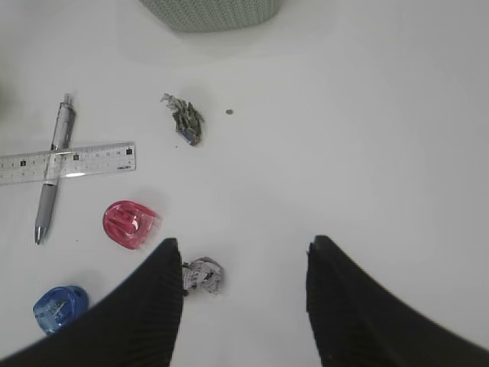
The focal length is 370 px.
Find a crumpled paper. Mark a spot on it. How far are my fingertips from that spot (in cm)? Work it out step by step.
Where the fingertips would meet: at (242, 248), depth ≈ 12.1 cm
Crumpled paper: at (203, 274), depth ≈ 29.0 cm
Forward = object depth − fingertip depth = 29.0 − 12.1 = 16.9 cm
Right of the fingertips ≈ -3.2 cm
Down from the fingertips ≈ 5.5 cm
Straight-line distance = √(forward² + right² + down²) = √(16.9² + (-3.2)² + 5.5²) = 18.1 cm
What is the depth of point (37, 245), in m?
0.350
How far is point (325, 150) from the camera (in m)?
0.329
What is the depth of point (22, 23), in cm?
42.2
